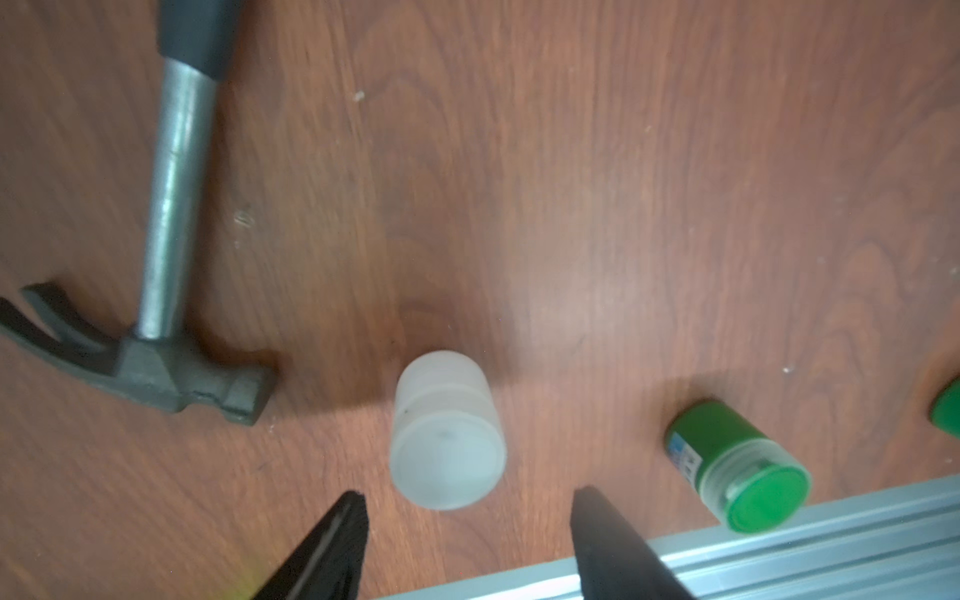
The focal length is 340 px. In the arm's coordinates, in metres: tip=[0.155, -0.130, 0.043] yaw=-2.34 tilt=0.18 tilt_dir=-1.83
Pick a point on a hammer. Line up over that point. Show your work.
Hammer: pixel (171, 208)
Going straight down, the gripper lands at: (473, 496)
Offset right in the image ≈ -0.068 m
Offset up in the image ≈ 0.073 m
Image right, in the arm's axes = (cos(yaw), sin(yaw)) = (cos(-2.34), sin(-2.34)) = (-0.696, -0.718)
Image up, in the arm's axes = (-sin(yaw), cos(yaw)) = (0.718, -0.696)
Move = offset right · image right + offset up · image up = -0.068 · (-0.696, -0.718) + 0.073 · (0.718, -0.696) = (0.100, -0.002) m
New position = tip + move = (0.155, -0.130) + (0.100, -0.002) = (0.255, -0.132) m
Distance to move = √(0.100² + (-0.002)²) = 0.100 m
Lined up before moving (within 0.02 m)? 0.100 ≥ 0.02, so no
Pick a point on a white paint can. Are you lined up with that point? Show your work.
White paint can: pixel (446, 441)
Going straight down, the gripper lands at: (473, 496)
Offset right in the image ≈ -0.006 m
Offset up in the image ≈ 0.018 m
Image right, in the arm's axes = (cos(yaw), sin(yaw)) = (cos(-2.34), sin(-2.34)) = (-0.696, -0.718)
Image up, in the arm's axes = (-sin(yaw), cos(yaw)) = (0.718, -0.696)
Move = offset right · image right + offset up · image up = -0.006 · (-0.696, -0.718) + 0.018 · (0.718, -0.696) = (0.017, -0.008) m
New position = tip + move = (0.155, -0.130) + (0.017, -0.008) = (0.172, -0.138) m
Distance to move = √(0.017² + (-0.008)²) = 0.019 m
Lined up (within 0.02 m)? 0.019 < 0.02, so yes
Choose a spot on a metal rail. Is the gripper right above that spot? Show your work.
Metal rail: pixel (800, 549)
Going straight down, the gripper lands at: (473, 496)
Offset right in the image ≈ 0.194 m
Offset up in the image ≈ -0.111 m
Image right, in the arm's axes = (cos(yaw), sin(yaw)) = (cos(-2.34), sin(-2.34)) = (-0.696, -0.718)
Image up, in the arm's axes = (-sin(yaw), cos(yaw)) = (0.718, -0.696)
Move = offset right · image right + offset up · image up = 0.194 · (-0.696, -0.718) + (-0.111) · (0.718, -0.696) = (-0.215, -0.062) m
New position = tip + move = (0.155, -0.130) + (-0.215, -0.062) = (-0.060, -0.192) m
Distance to move = √((-0.215)² + (-0.062)²) = 0.224 m
Lined up (within 0.02 m)? 0.224 ≥ 0.02, so no
